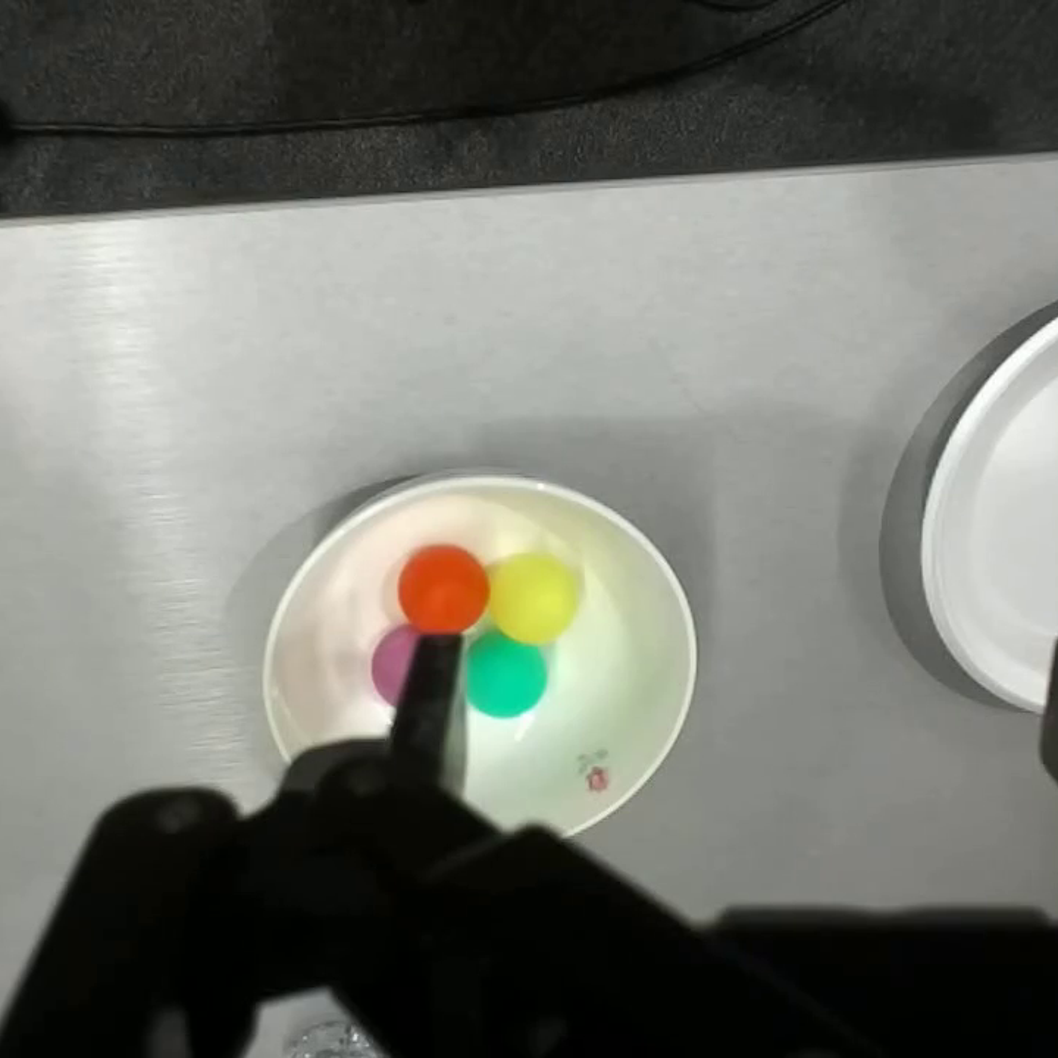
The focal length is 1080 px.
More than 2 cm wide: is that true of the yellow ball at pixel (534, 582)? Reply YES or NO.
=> YES
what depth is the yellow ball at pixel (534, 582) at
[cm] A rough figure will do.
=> ~46 cm
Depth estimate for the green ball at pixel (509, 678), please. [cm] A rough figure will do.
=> ~47 cm
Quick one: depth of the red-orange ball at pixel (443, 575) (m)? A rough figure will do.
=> ~0.46 m
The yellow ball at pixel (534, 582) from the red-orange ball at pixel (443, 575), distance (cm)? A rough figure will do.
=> ~4 cm
